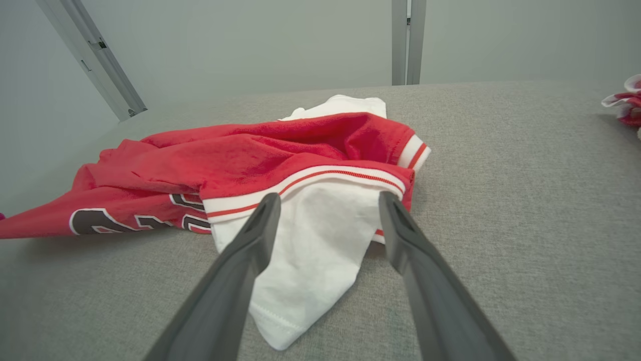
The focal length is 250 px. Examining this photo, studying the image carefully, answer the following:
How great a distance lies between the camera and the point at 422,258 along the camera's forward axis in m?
0.07

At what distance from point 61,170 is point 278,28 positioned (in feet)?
1.91

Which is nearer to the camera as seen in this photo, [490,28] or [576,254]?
[576,254]

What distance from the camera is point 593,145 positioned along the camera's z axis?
21.7cm

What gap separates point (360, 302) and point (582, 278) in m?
0.14

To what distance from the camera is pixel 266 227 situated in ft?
0.29

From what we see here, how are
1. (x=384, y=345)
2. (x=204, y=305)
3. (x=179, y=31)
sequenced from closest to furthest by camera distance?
(x=204, y=305) → (x=384, y=345) → (x=179, y=31)

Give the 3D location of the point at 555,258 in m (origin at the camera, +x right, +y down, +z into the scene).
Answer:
(0.151, 0.051, 0.153)

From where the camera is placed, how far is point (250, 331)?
0.531 feet

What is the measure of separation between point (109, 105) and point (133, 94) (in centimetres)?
11.2

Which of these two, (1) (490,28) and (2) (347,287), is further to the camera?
(1) (490,28)

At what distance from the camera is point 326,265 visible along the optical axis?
0.16m

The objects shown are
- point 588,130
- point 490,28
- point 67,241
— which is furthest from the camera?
point 490,28

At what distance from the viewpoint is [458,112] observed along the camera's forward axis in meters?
0.30

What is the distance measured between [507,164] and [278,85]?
0.70 metres

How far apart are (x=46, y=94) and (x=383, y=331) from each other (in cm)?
102.9

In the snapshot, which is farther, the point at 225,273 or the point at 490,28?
the point at 490,28

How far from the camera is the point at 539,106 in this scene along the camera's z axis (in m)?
0.28

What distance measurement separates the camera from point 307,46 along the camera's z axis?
68.6cm

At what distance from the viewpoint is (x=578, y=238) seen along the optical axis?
6.25 inches

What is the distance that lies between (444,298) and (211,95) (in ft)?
3.19

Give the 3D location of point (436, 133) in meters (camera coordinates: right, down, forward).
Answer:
(0.126, -0.051, 0.268)

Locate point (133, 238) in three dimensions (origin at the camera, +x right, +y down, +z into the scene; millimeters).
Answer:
(-183, 58, 238)
